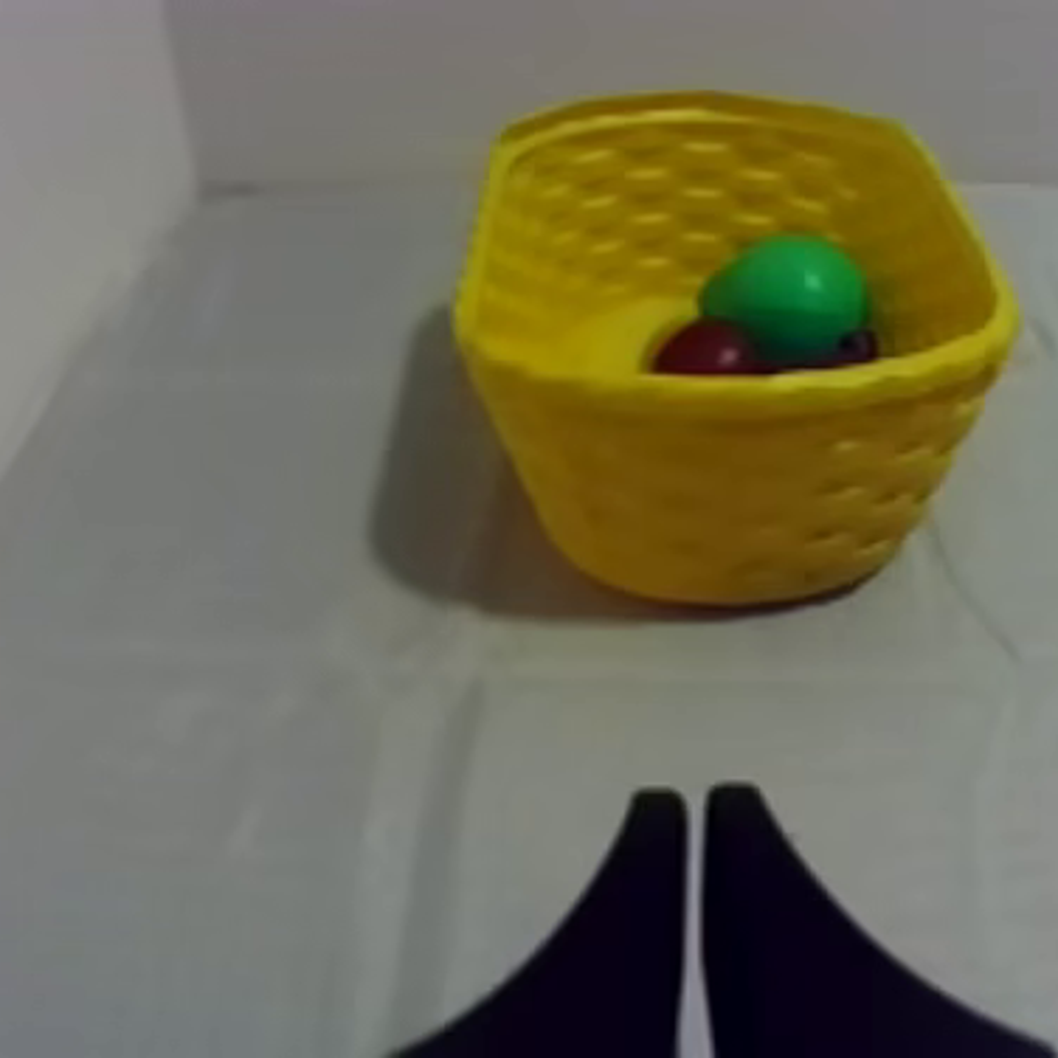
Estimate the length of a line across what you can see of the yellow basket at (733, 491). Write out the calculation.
Actual size ≈ 16.3 cm
Edges: (458, 315), (985, 385)
Size in pixels = √((985 − 458)² + (385 − 315)²) = 532 px
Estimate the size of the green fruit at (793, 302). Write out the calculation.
Actual size ≈ 5.4 cm
Edges: (744, 253), (834, 343)
Size in pixels = √((834 − 744)² + (343 − 253)²) = 127 px
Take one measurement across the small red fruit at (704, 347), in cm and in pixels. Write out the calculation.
Actual size ≈ 3.5 cm
Edges: (662, 347), (752, 347)
Size in pixels = 752 − 662 = 90 px
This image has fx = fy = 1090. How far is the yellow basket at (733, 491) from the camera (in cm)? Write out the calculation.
Distance from the camera = focal length × actual size / size in pixels = 1090 × 16.3 / 532 = 33.4 cm
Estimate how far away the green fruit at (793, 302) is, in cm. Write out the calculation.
Distance from the camera = focal length × actual size / size in pixels = 1090 × 5.4 / 127 = 46.3 cm
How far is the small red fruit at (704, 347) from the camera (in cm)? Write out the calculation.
Distance from the camera = focal length × actual size / size in pixels = 1090 × 3.5 / 90 = 42.4 cm
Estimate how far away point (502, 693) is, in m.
0.358
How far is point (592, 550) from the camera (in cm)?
36.5
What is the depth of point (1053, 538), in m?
0.410
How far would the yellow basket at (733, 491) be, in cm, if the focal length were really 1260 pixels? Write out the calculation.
Distance from the camera = focal length × actual size / size in pixels = 1260 × 16.3 / 532 = 38.6 cm
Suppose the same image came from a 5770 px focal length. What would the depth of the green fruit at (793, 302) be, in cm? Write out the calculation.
Distance from the camera = focal length × actual size / size in pixels = 5770 × 5.4 / 127 = 245.3 cm
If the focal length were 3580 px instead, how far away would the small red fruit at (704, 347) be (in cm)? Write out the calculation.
Distance from the camera = focal length × actual size / size in pixels = 3580 × 3.5 / 90 = 139.2 cm
